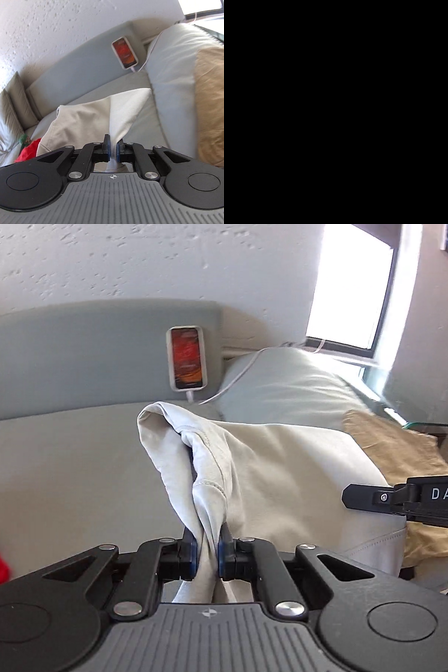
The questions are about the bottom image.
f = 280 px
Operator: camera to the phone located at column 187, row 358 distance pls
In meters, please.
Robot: Estimated at 0.646 m.
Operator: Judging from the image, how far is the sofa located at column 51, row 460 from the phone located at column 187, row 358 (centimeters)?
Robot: 39.8 cm or so.
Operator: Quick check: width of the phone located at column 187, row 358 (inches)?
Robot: roughly 3.5 in
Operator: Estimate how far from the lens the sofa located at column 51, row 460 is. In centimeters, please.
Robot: About 44.0 cm from the camera.
